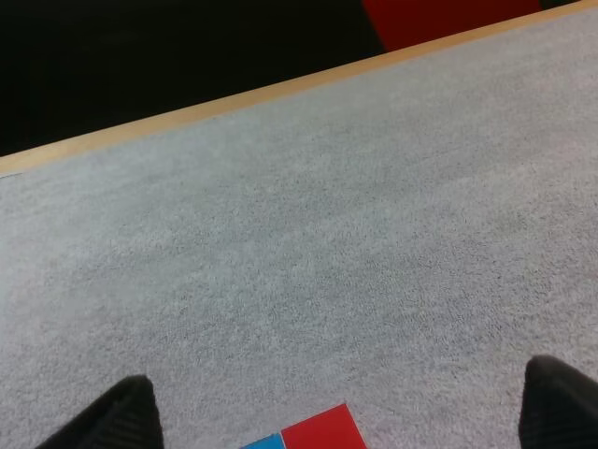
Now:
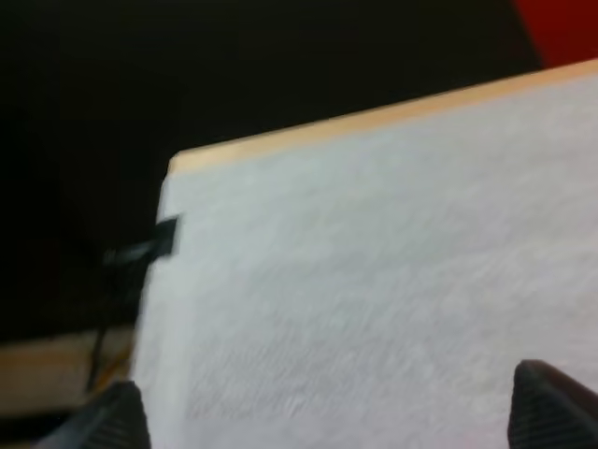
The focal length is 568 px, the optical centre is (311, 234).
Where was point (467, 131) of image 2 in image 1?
[310, 111]
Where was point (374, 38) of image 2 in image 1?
[219, 42]
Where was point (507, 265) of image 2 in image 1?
[354, 228]
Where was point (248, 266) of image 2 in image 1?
[70, 265]
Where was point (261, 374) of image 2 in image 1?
[79, 380]
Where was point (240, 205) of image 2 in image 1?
[64, 204]
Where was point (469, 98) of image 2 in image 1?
[311, 82]
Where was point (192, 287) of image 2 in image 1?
[0, 296]
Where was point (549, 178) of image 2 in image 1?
[391, 144]
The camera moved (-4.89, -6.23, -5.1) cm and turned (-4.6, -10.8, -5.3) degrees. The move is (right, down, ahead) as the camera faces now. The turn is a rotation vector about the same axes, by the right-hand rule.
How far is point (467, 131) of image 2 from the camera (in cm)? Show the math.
Match in image 1: (310, 111)
Lens distortion: small
Corrected for the turn = (310, 111) rotated by (4.6, 10.8, 5.3) degrees = (434, 65)
Disparity in y = 65 - 131 = -66 px
Pixels from centre = 65 - 234 = -169 px
Depth = (focal length * move down - pixels from centre * move ahead) / disparity = (568 * (-6.23) - (-169) * (-5.1)) / (-66) = (-3538.64 - 861.9) / (-66) = -4400.54 / (-66) = 66.7 cm
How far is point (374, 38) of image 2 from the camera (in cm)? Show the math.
Match in image 1: (219, 42)
Lens distortion: small
Corrected for the turn = (219, 42) rotated by (4.6, 10.8, 5.3) degrees = (346, -11)
Disparity in y = -11 - 38 = -49 px
Pixels from centre = -11 - 234 = -245 px
Depth = (focal length * move down - pixels from centre * move ahead) / disparity = (568 * (-6.23) - (-245) * (-5.1)) / (-49) = (-3538.64 - 1249.5) / (-49) = -4788.14 / (-49) = 97.7 cm
